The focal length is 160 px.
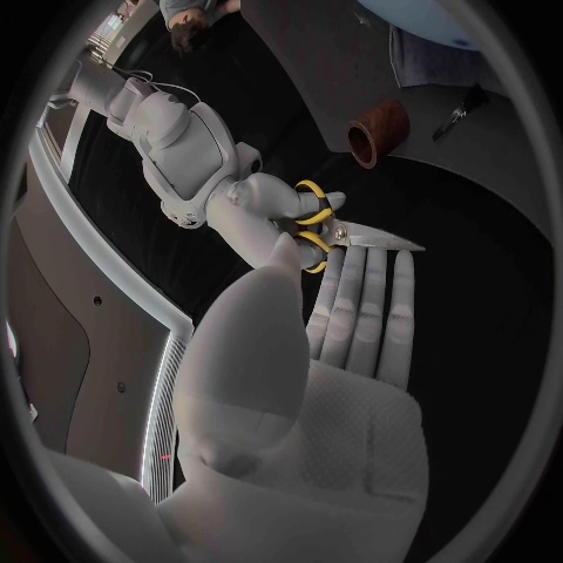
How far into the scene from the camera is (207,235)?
1139 mm

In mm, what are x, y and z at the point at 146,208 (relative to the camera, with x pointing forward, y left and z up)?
(929, 1072, 464)

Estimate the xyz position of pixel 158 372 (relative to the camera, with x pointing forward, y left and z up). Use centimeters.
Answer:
(102.2, 103.9, -60.6)

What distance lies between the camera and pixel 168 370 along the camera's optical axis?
110.4 cm

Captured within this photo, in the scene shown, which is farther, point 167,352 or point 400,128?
point 167,352

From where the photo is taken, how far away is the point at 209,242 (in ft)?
3.84

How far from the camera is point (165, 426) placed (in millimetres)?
850

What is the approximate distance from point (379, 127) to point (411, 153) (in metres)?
0.11

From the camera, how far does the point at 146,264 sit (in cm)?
115.9

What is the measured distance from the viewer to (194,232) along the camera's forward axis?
1.11 meters

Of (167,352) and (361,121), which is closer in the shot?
(361,121)

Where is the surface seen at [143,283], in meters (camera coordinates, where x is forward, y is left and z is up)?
(1.164, 1.303, -0.008)

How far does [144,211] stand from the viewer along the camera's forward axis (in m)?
0.94

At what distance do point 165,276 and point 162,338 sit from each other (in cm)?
45.9

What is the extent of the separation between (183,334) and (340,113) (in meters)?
1.75

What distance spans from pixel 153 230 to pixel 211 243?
529 mm

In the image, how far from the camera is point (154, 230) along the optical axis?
1030 millimetres

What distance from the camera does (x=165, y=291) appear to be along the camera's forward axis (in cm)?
133.6

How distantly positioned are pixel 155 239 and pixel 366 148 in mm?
1482

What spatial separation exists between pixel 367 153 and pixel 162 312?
171.1 cm
